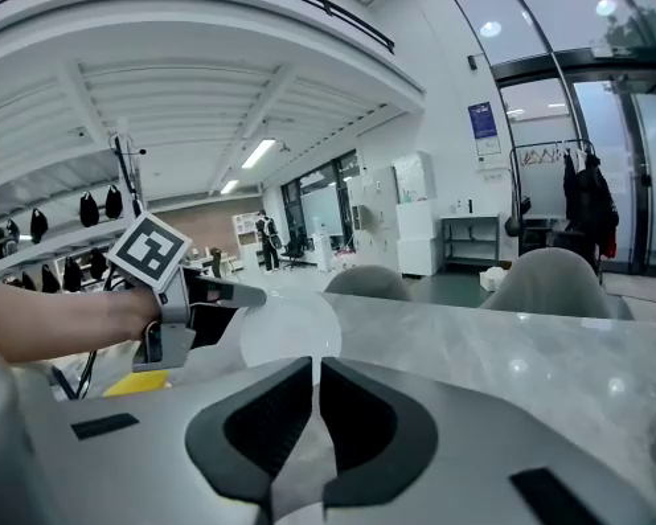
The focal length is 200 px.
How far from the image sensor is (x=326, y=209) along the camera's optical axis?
4685 millimetres

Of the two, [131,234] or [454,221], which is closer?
[131,234]

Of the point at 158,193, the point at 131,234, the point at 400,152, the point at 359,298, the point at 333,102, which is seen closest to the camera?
the point at 131,234

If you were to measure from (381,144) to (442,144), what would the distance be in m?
1.01

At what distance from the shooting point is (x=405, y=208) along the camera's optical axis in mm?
2531

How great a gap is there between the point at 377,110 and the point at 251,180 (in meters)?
3.42

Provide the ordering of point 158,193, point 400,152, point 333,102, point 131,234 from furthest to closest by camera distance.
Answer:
1. point 158,193
2. point 400,152
3. point 333,102
4. point 131,234

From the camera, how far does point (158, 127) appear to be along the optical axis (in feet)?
5.62

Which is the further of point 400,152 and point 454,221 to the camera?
point 400,152

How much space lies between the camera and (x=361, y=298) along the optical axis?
1.698 ft

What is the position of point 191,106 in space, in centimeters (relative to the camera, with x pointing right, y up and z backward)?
(-154.9, 180.1, -162.3)

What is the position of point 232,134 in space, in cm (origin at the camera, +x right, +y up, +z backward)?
(-146.3, 199.2, -255.3)

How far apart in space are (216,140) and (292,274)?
3.14 meters

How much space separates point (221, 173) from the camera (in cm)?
352.6

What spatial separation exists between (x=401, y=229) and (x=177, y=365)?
2818 millimetres

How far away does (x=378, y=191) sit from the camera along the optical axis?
9.223 ft

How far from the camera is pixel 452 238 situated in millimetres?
2496

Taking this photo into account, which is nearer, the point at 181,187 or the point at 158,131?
the point at 158,131

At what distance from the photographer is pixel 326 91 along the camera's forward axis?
209.6cm

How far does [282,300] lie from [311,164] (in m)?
4.62

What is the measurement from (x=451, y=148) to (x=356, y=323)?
2.92 m

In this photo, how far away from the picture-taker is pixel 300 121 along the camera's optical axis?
2.74m

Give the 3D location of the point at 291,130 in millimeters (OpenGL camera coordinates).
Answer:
(-601, 2266, -2986)
